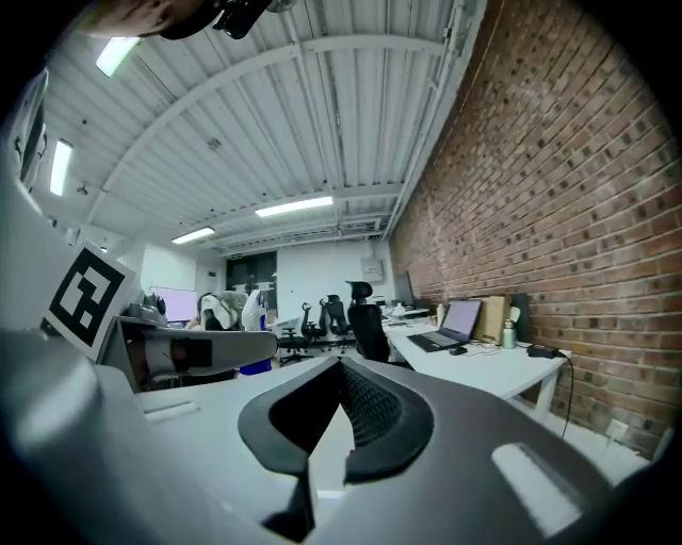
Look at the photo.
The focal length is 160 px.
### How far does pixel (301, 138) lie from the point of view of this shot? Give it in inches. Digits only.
55.3

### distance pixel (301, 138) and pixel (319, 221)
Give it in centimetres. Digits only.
159.5

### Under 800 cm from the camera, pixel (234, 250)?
Yes.

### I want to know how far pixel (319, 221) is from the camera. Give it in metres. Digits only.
2.930

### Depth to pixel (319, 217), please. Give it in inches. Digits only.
117.3

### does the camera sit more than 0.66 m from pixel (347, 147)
Yes.

